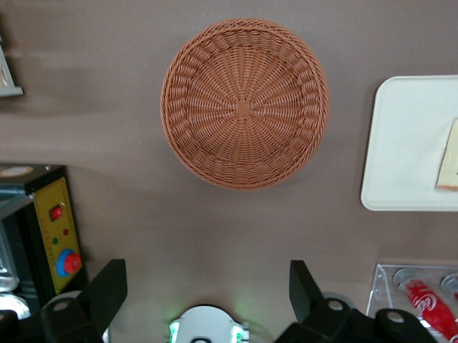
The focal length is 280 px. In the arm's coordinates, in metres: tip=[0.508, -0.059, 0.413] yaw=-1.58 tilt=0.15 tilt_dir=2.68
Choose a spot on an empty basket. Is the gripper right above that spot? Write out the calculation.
Empty basket: at (245, 103)
Spot straight below the gripper: (237, 140)
Gap right in the image ≈ 0.016 m
Gap up in the image ≈ 0.071 m
Image right, in the arm's axes = (cos(yaw), sin(yaw)) = (cos(-1.58), sin(-1.58)) = (-0.009, -1.000)
Image up, in the arm's axes = (-sin(yaw), cos(yaw)) = (1.000, -0.009)
Move = gap right × image right + gap up × image up = 0.016 × (-0.009, -1.000) + 0.071 × (1.000, -0.009) = (0.071, -0.017) m
Target = tip + move = (0.508, -0.059) + (0.071, -0.017) = (0.579, -0.076) m
Length of the move = √(0.071² + (-0.017)²) = 0.073 m
Lined up (within 0.02 m)? 0.073 ≥ 0.02, so no
